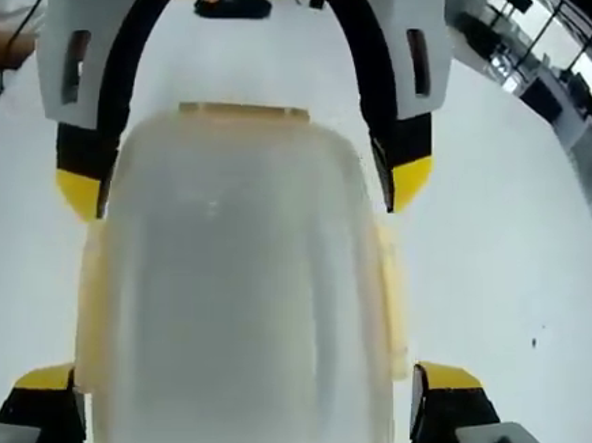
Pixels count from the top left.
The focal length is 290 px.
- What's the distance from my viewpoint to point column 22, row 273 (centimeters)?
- approx. 12.2 centimeters
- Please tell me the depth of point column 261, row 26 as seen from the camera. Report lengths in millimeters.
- approx. 303 millimeters
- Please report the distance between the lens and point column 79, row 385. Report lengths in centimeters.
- approx. 6.3 centimeters
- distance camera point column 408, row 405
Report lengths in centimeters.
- approx. 16.0 centimeters
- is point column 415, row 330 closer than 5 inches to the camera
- no
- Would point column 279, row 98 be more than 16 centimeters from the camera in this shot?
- yes
